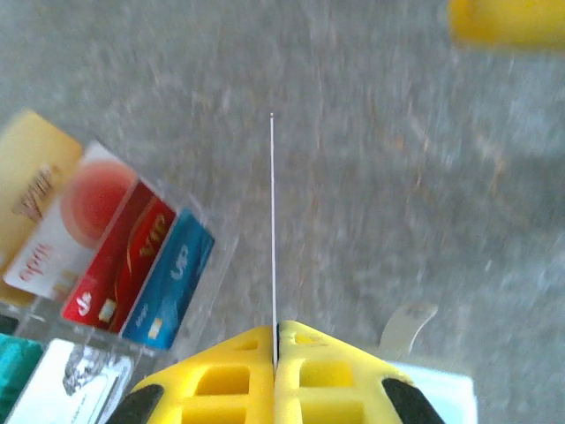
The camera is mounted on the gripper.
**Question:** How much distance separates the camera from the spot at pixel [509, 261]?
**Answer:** 26.7 cm.

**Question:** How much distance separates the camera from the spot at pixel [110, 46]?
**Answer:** 36.1 cm.

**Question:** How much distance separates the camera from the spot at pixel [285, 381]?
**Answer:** 6.3 cm.

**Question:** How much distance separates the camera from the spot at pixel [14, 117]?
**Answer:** 32.0 cm.

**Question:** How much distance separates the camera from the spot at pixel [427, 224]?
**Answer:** 27.9 cm.

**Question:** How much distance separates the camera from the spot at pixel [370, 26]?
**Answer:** 37.9 cm.

